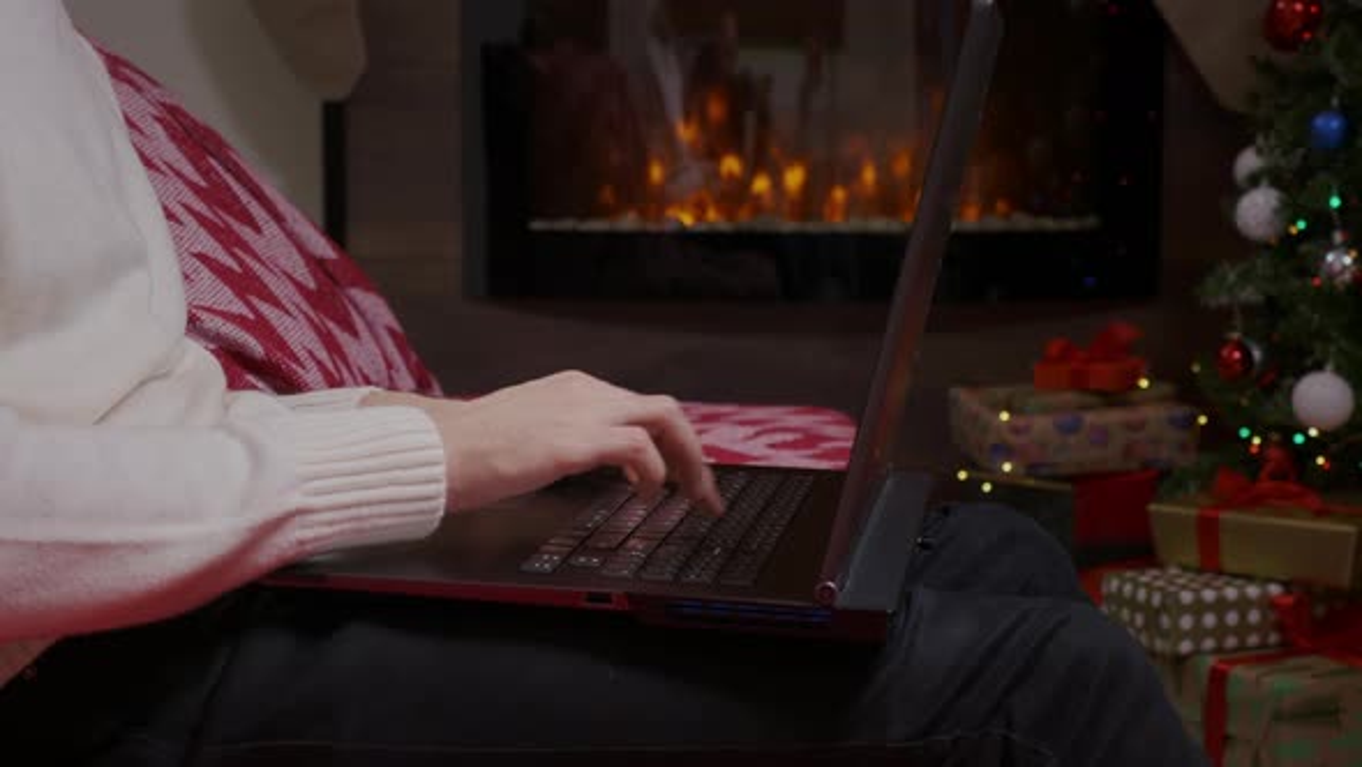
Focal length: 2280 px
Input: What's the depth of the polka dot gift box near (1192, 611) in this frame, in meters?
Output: 1.888 meters
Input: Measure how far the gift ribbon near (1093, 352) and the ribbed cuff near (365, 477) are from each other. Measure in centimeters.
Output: 138.1 centimeters
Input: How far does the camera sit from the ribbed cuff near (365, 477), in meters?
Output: 1.088 meters
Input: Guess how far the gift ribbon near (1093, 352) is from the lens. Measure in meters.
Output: 2.342 meters
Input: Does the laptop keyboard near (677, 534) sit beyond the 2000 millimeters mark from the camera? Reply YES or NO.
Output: NO
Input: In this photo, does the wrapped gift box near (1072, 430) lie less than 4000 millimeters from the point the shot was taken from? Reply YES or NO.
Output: YES
